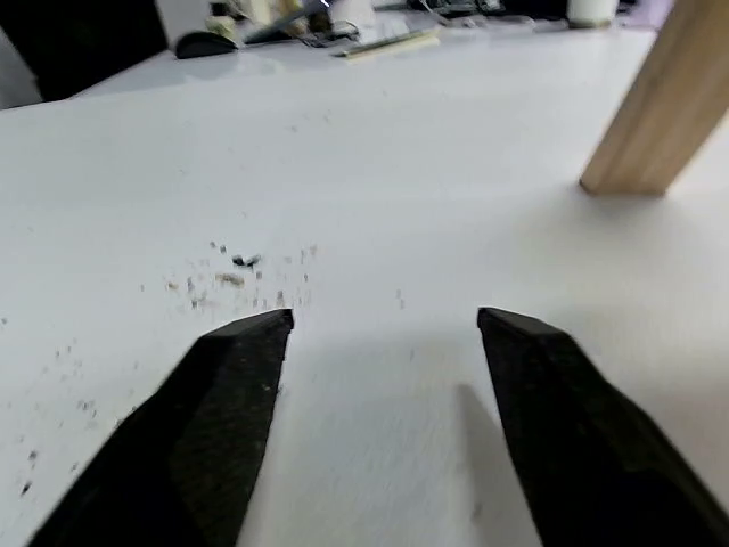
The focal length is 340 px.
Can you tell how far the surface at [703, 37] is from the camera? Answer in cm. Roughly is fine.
The depth is 13 cm.
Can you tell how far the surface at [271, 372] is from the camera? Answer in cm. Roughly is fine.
The depth is 9 cm.
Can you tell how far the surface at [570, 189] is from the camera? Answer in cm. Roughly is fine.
The depth is 20 cm.
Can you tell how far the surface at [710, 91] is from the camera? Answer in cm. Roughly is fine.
The depth is 14 cm.
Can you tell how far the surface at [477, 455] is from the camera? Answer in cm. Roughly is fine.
The depth is 10 cm.
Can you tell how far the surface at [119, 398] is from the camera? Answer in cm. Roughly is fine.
The depth is 12 cm.
